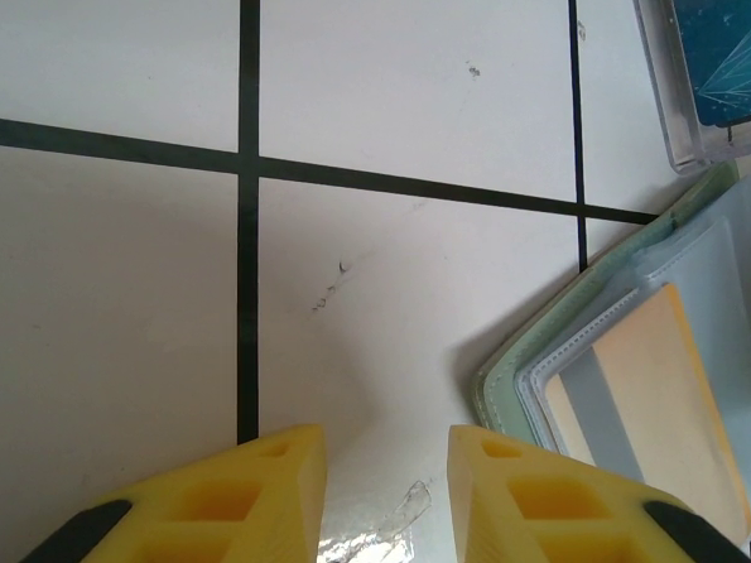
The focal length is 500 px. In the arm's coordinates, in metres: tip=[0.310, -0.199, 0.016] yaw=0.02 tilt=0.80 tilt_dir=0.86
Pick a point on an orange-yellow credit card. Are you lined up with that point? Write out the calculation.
Orange-yellow credit card: at (659, 402)
Where the gripper would land if lowered straight down: (359, 437)
Offset right in the picture ≈ 0.098 m
Offset up in the picture ≈ -0.001 m
Picture right, in the arm's axes = (cos(yaw), sin(yaw)) = (cos(0.02), sin(0.02)) = (1.000, 0.020)
Picture up, in the arm's axes = (-sin(yaw), cos(yaw)) = (-0.020, 1.000)
Move = offset right × picture right + offset up × picture up = 0.098 × (1.000, 0.020) + (-0.001) × (-0.020, 1.000) = (0.098, 0.001) m
Goal = tip + move = (0.310, -0.199) + (0.098, 0.001) = (0.408, -0.198) m
Distance to move = √(0.098² + 0.001²) = 0.098 m
Lined up (within 0.02 m)? 0.098 ≥ 0.02, so no
